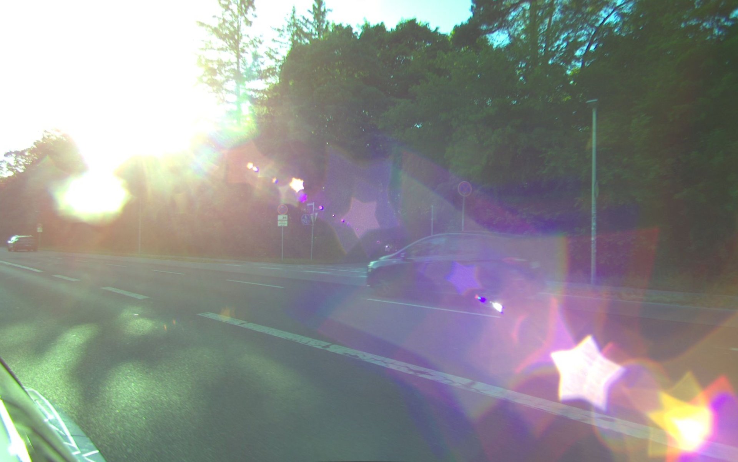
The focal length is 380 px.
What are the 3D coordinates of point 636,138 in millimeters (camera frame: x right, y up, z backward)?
(9263, 2981, -12983)

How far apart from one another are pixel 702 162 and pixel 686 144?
10.8ft

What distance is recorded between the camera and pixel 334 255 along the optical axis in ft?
82.3

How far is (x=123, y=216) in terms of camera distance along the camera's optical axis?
128 feet

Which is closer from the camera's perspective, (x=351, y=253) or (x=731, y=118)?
(x=731, y=118)

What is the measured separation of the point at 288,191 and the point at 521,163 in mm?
13628

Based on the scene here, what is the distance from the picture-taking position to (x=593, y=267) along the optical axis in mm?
6155

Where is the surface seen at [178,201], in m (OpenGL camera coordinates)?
(-17.60, 2.62, -36.44)

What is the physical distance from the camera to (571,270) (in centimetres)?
626

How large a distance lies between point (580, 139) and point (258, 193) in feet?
59.4

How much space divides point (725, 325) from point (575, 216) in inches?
330

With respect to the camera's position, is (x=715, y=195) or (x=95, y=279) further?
(x=95, y=279)

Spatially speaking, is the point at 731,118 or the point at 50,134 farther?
the point at 50,134

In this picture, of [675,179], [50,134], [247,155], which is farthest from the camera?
[50,134]

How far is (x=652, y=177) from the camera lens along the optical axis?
1223 cm

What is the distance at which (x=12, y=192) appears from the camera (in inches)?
2709

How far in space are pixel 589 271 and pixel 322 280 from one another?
818 cm

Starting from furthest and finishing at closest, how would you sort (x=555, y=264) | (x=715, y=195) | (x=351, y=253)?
(x=351, y=253), (x=715, y=195), (x=555, y=264)

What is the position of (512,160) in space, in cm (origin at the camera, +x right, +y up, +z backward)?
(763, 343, -1960)

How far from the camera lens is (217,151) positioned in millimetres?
37067

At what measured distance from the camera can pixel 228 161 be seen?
29606mm

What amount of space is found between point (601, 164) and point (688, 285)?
182 inches

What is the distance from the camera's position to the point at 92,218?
151 ft
